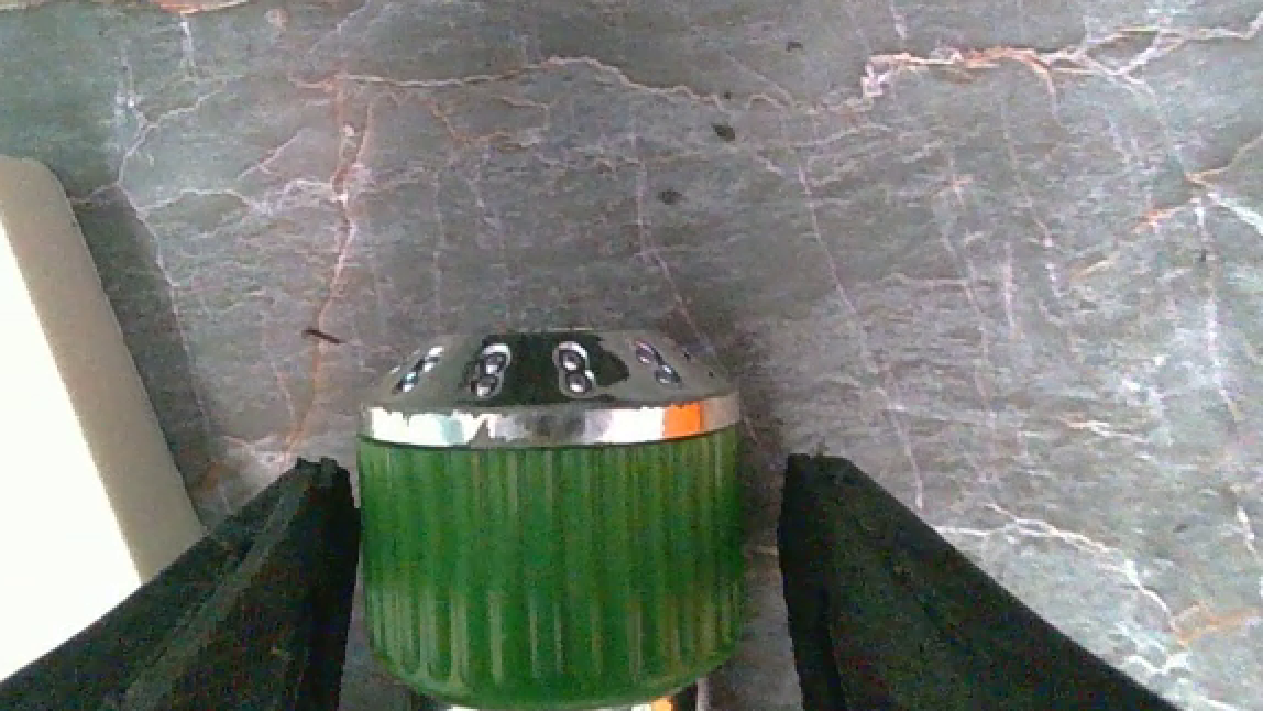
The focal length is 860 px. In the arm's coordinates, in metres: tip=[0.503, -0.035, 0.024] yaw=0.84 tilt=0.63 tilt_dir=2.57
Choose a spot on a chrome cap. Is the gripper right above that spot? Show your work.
Chrome cap: pixel (542, 392)
Going straight down, the gripper lands at: (579, 544)
Error right in the picture ≈ -0.002 m
Error up in the picture ≈ 0.017 m
Picture right, in the arm's axes = (cos(yaw), sin(yaw)) = (cos(0.84), sin(0.84)) = (0.667, 0.745)
Picture up, in the arm's axes = (-sin(yaw), cos(yaw)) = (-0.745, 0.667)
Move = error right × picture right + error up × picture up = -0.002 × (0.667, 0.745) + 0.017 × (-0.745, 0.667) = (-0.014, 0.010) m
Goal = tip + move = (0.503, -0.035) + (-0.014, 0.010) = (0.489, -0.025) m
Length of the move = √((-0.014)² + 0.010²) = 0.017 m
Lined up (within 0.02 m)? 0.017 < 0.02, so yes
